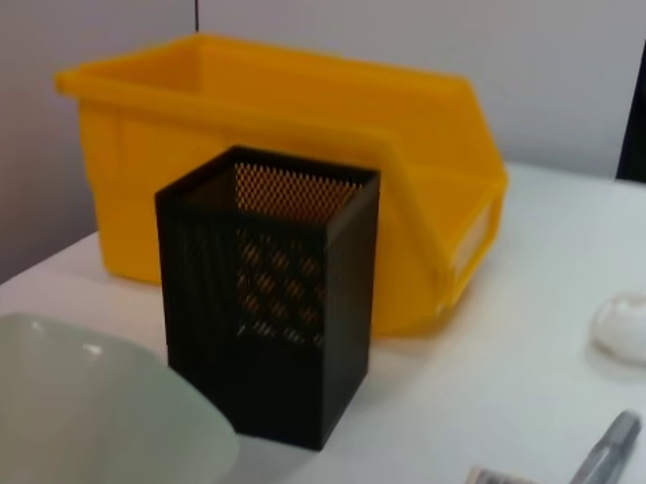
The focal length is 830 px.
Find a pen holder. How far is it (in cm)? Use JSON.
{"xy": [267, 233], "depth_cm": 31.4}
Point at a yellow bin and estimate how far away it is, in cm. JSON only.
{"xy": [166, 107], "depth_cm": 40.9}
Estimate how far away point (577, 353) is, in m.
0.455
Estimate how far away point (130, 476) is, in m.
0.301
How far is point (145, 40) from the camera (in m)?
0.681
